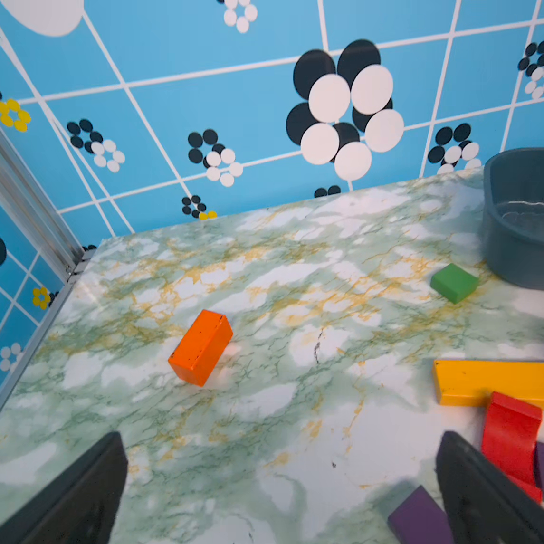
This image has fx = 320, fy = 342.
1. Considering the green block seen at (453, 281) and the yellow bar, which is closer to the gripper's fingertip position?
The yellow bar.
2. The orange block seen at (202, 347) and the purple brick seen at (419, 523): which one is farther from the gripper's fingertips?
The orange block.
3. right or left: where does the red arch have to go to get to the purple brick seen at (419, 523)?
Left.
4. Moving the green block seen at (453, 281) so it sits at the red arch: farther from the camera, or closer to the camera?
Closer.
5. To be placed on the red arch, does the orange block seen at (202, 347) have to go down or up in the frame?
Down.
